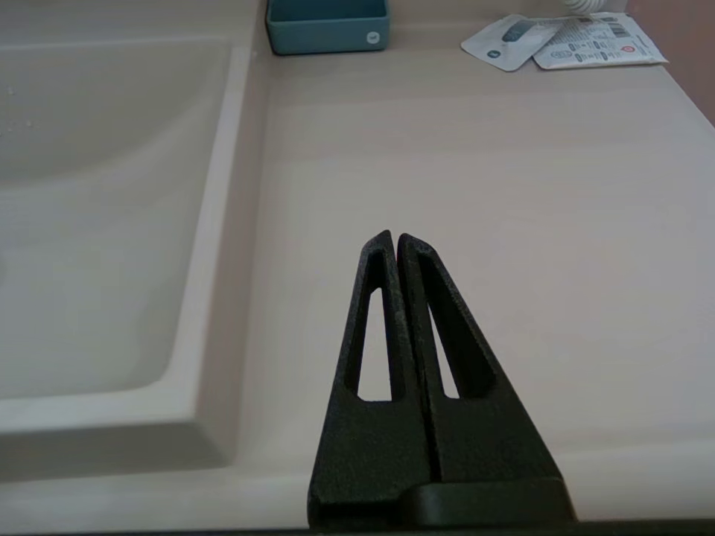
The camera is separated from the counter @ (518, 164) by 36.9 cm.
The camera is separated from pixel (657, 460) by 23.3 cm.
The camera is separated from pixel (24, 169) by 44.8 cm.
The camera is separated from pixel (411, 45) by 48.1 cm.
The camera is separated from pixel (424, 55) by 46.9 cm.
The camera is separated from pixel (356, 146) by 39.1 cm.
